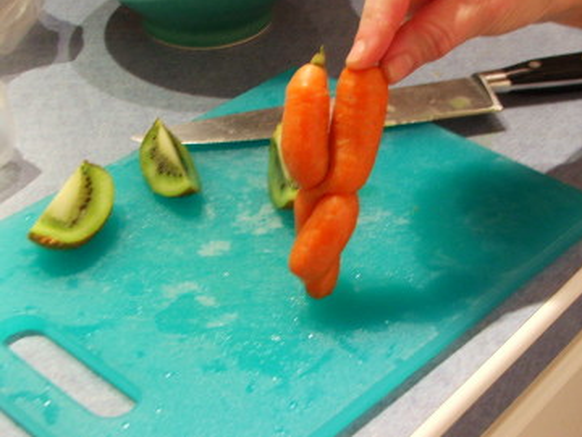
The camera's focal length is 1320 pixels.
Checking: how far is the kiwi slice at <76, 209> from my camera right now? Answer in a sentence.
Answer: It's roughly 71.5 cm from the lens.
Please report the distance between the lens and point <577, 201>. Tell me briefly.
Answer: Roughly 73.4 cm from the viewpoint.
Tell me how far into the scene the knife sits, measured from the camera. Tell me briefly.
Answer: Estimated at 80.0 cm.
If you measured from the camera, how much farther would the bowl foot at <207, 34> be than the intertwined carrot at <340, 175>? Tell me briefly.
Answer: 20.0 cm farther.
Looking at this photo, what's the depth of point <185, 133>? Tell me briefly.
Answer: About 77.6 cm.
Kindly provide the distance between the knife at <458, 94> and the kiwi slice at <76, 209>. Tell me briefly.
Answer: Roughly 23.9 cm.
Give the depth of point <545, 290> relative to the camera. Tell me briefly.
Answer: 69.4 cm or so.
